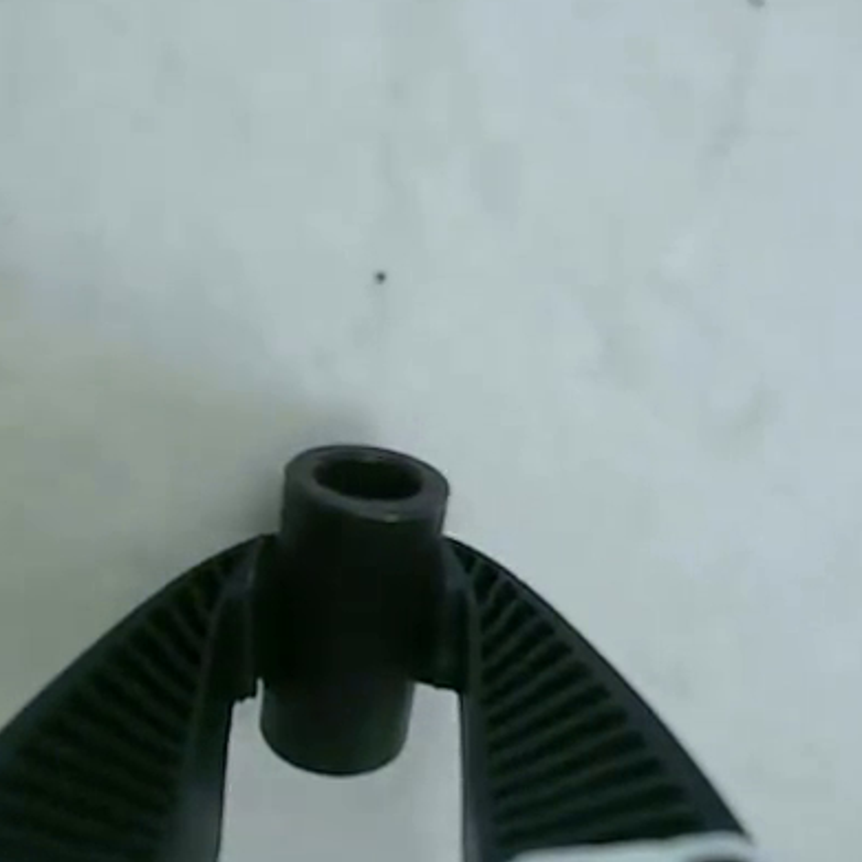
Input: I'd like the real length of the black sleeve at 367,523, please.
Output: 1.6 inches
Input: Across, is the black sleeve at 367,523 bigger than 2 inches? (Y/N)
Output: N
